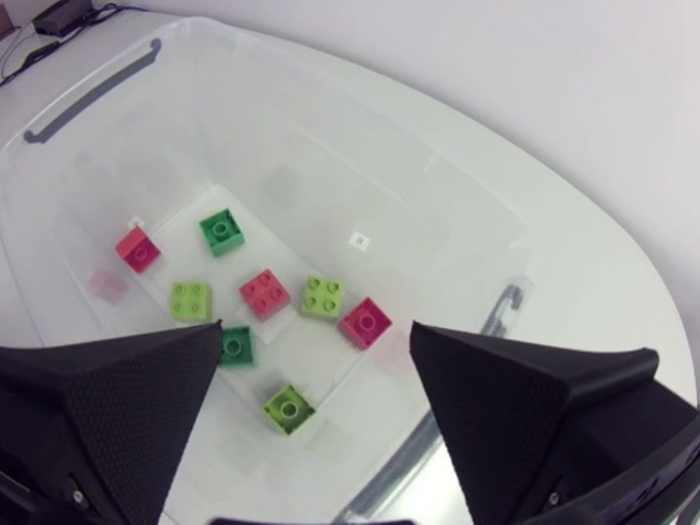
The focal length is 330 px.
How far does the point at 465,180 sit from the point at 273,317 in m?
0.201

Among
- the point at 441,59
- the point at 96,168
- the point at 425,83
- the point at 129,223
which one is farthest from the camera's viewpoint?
the point at 425,83

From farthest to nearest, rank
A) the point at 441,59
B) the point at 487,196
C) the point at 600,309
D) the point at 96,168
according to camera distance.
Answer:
the point at 441,59 → the point at 600,309 → the point at 96,168 → the point at 487,196

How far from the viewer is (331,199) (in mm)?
216

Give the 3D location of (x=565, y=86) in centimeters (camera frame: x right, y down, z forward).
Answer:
(28.5, -21.9, 31.8)

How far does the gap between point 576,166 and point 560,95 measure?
120 mm

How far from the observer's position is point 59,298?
0.247m

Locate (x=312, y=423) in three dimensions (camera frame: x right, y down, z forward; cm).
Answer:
(-2.8, 13.4, 25.2)

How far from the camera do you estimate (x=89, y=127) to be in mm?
169

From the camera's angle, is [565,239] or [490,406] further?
[565,239]

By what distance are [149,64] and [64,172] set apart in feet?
0.339

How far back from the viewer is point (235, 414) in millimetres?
244

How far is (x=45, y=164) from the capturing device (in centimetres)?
15.1

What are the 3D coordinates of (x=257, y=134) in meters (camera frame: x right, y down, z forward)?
(-0.066, -0.092, 0.220)

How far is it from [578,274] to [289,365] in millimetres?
358

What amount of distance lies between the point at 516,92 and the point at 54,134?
1.657ft

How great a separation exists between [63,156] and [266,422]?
26.2 centimetres

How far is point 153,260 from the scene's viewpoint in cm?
28.1

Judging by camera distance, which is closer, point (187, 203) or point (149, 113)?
point (149, 113)

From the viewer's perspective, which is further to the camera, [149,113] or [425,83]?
[425,83]

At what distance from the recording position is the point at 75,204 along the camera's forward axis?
0.194 meters

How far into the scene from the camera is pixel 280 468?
0.232 m

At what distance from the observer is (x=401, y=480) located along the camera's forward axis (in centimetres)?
10.1
